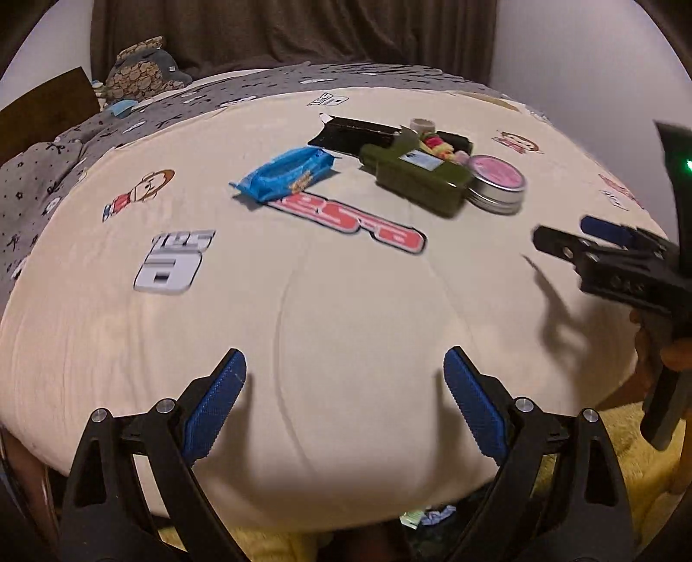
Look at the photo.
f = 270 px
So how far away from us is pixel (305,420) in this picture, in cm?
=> Maybe 11.3 cm.
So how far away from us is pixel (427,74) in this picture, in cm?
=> Maybe 79.2 cm.
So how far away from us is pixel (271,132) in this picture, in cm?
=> Maybe 32.3 cm.
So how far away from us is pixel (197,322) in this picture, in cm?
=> Maybe 14.0 cm.
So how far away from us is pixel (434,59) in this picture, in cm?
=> Maybe 117.0 cm.
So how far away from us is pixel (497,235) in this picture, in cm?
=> Maybe 18.9 cm.
